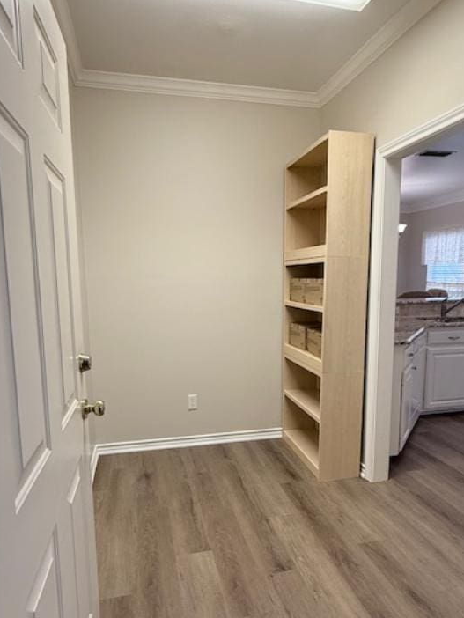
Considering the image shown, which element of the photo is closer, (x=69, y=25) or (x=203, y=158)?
(x=69, y=25)

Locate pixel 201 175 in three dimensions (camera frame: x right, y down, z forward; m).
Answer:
(-0.23, -0.98, 3.03)

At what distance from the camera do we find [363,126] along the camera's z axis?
2.65 meters

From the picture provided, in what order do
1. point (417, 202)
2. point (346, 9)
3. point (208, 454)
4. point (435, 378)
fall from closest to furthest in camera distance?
1. point (346, 9)
2. point (208, 454)
3. point (435, 378)
4. point (417, 202)

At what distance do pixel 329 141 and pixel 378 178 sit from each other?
0.37m

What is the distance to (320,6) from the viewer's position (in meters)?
2.12

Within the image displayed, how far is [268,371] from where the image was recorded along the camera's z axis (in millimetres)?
3267

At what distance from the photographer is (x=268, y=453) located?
3.02m

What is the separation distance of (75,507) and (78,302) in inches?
25.4

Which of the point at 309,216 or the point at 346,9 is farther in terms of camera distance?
the point at 309,216

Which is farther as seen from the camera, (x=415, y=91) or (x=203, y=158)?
(x=203, y=158)

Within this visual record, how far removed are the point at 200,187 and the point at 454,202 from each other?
17.3ft

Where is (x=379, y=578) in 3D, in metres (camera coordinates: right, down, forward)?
(0.67, 1.22, 1.76)

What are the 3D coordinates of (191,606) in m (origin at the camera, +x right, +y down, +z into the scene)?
(-0.17, 1.24, 1.61)

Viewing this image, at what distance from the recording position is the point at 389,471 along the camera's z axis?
2.73 meters

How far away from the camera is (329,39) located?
242 centimetres

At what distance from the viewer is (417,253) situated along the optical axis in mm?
7527

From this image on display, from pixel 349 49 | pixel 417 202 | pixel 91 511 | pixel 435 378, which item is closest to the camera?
pixel 91 511

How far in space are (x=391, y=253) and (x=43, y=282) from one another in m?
2.14

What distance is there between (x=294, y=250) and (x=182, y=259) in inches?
33.6

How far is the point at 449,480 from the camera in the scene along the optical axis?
8.61 feet

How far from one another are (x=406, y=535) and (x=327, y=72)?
287 centimetres

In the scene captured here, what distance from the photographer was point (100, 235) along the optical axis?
2892 mm
